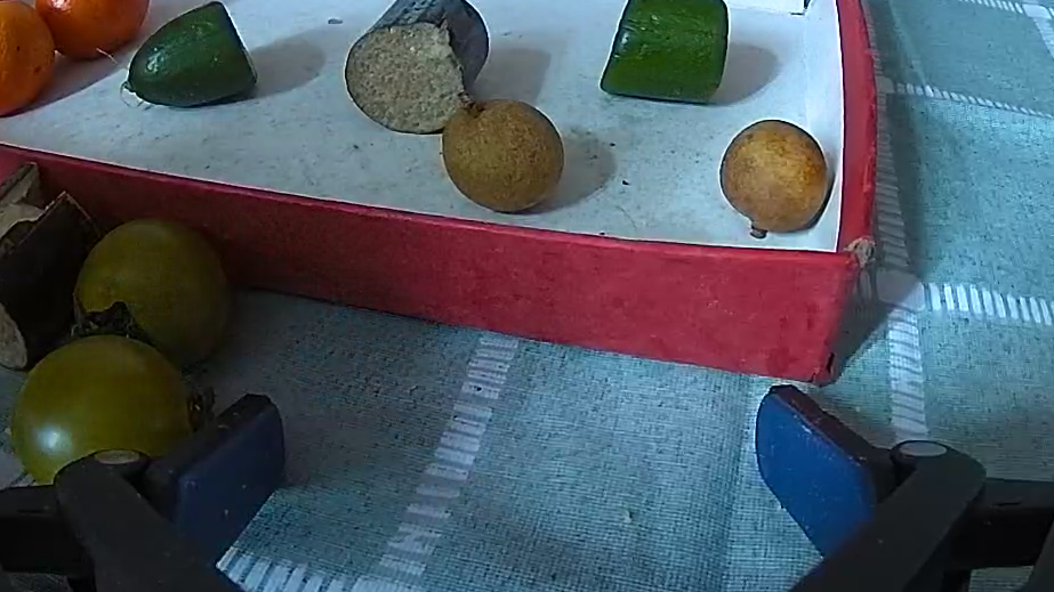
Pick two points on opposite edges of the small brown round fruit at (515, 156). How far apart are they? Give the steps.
Real size ≈ 2.9 cm
Edges: (442, 156), (563, 156)
Apparent size = 563 − 442 = 121 px
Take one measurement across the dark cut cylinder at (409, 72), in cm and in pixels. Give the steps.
Real size ≈ 4.3 cm
Edges: (370, 116), (471, 5)
Apparent size = √((471 − 370)² + (116 − 5)²) = 150 px
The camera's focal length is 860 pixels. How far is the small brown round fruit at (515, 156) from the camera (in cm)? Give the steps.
Depth = focal length × real size ÷ apparent size = 860 × 2.9 ÷ 121 = 20.6 cm
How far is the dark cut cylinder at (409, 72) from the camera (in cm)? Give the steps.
Depth = focal length × real size ÷ apparent size = 860 × 4.3 ÷ 150 = 24.7 cm
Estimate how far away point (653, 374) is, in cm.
17.2
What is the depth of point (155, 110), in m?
0.258
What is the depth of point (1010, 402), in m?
0.161
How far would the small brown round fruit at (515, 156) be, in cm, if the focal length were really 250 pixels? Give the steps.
Depth = focal length × real size ÷ apparent size = 250 × 2.9 ÷ 121 = 6.0 cm
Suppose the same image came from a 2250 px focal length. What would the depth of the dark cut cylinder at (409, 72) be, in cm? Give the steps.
Depth = focal length × real size ÷ apparent size = 2250 × 4.3 ÷ 150 = 64.5 cm
